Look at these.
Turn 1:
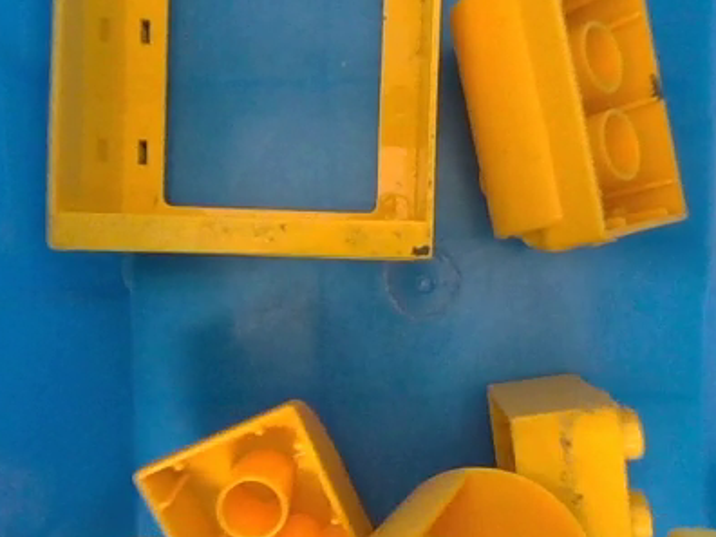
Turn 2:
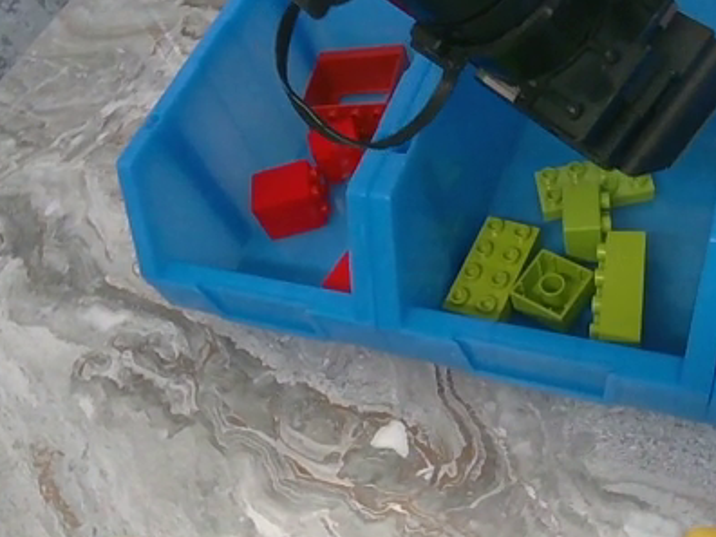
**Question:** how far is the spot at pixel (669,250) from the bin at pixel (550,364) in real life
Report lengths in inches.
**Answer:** 4.6 inches

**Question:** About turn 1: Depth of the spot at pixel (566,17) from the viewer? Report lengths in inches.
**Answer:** 5.1 inches

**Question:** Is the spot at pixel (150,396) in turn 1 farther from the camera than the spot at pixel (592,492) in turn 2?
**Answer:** no

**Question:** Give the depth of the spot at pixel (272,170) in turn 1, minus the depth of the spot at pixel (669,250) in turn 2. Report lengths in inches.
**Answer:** -8.6 inches

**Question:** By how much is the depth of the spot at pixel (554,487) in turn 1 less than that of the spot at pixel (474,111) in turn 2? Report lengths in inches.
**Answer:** 10.5 inches

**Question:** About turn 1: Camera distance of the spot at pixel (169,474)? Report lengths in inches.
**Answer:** 5.2 inches

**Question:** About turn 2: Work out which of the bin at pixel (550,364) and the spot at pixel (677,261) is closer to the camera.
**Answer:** the bin at pixel (550,364)

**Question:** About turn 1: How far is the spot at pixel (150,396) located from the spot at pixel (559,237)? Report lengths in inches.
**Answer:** 3.6 inches

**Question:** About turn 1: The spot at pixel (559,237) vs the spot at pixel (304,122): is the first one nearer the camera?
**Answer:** yes

